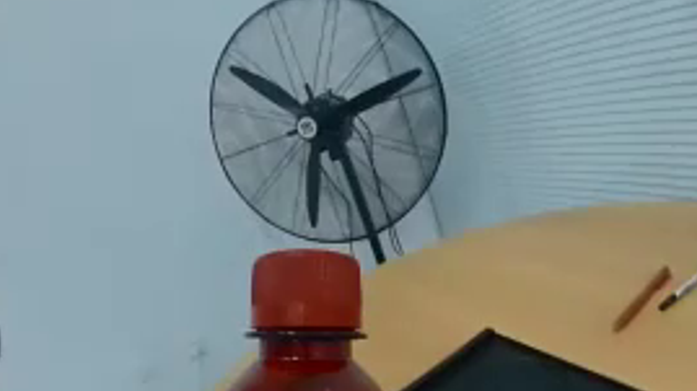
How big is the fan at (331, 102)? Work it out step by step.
True size ≈ 73.6 cm
Edge pixels: (289, 230), (365, 2)
Size in the image = √((365 - 289)² + (230 - 2)²) = 240 px
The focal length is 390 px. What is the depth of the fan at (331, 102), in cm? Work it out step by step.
Distance = focal length × true size / size in the image = 390 × 73.6 / 240 = 119.6 cm
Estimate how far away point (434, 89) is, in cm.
96.4
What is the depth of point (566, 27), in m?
0.678
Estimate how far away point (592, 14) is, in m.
0.611
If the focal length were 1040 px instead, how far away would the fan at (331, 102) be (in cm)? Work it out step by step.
Distance = focal length × true size / size in the image = 1040 × 73.6 / 240 = 318.9 cm
